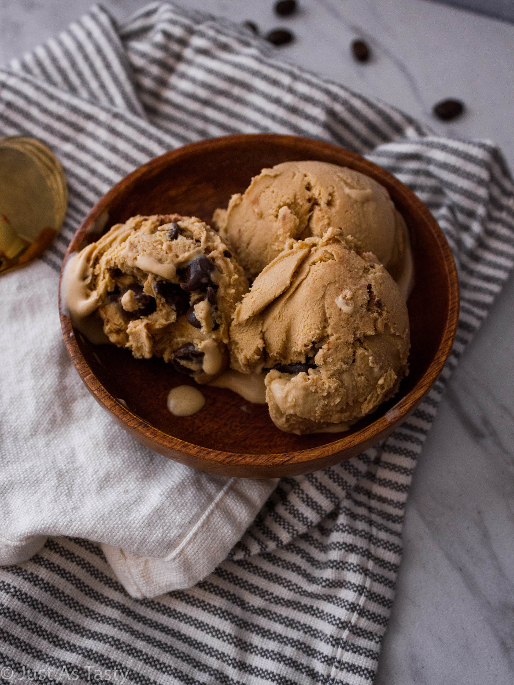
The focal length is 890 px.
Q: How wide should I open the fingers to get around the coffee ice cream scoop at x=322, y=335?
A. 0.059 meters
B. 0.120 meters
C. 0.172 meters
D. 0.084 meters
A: A.
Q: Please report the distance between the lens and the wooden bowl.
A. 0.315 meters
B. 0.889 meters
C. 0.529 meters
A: A.
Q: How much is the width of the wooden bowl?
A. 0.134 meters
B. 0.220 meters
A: A.
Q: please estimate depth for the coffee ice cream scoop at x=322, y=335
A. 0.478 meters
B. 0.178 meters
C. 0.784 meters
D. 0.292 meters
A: D.
